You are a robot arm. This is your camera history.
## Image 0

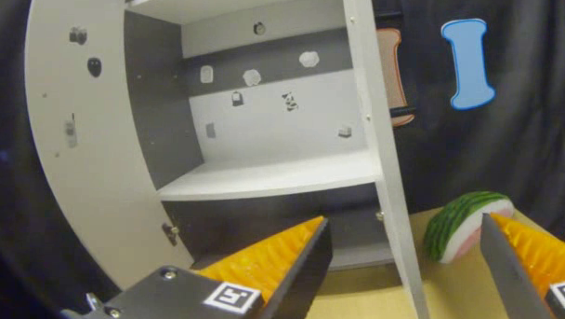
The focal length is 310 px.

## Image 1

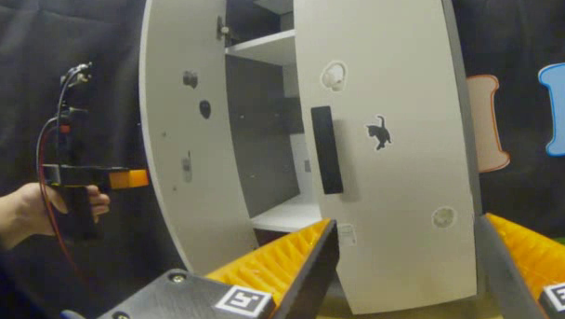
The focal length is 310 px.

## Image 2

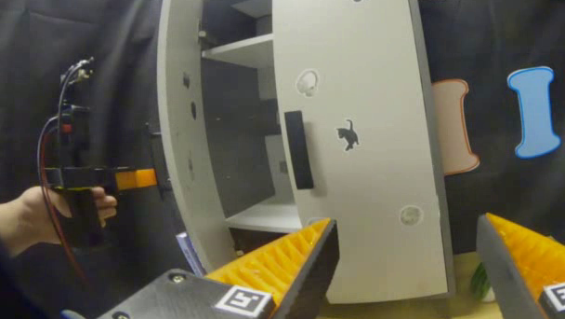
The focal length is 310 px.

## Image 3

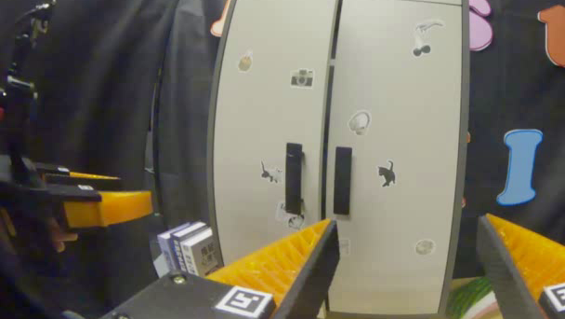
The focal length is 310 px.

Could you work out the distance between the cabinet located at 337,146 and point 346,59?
17.4 centimeters
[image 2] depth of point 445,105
74.2 centimeters
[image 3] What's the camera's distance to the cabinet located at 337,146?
49.9 centimeters
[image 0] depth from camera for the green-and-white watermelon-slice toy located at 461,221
62.7 centimeters
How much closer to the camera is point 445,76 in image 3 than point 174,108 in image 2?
7.1 centimeters
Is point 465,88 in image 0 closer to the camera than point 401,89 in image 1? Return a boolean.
false
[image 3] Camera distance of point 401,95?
46.9 centimeters
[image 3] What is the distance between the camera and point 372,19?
46.6 centimeters
